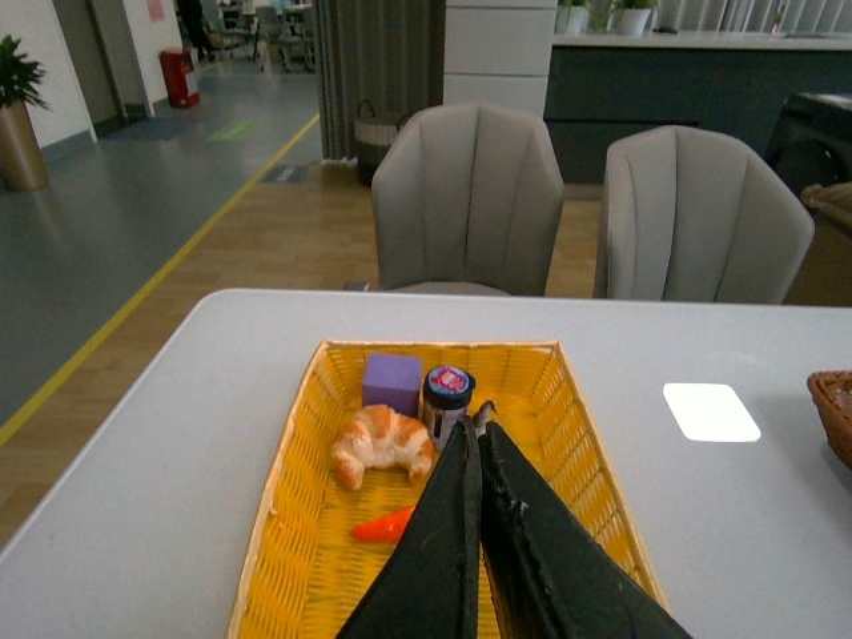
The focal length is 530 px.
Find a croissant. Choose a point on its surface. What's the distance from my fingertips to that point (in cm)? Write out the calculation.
Where the fingertips would meet: at (471, 438), depth ≈ 10.2 cm
Croissant: at (382, 438), depth ≈ 49.6 cm
Ahead = object depth - fingertip depth = 49.6 - 10.2 = 39.4 cm
Right of the fingertips ≈ -4.8 cm
Down from the fingertips ≈ 8.3 cm
Straight-line distance = √(ahead² + right² + down²) = √(39.4² + (-4.8)² + 8.3²) = 40.5 cm
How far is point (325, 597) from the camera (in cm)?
40.3
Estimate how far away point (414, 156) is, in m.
1.239
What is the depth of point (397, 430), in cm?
50.3
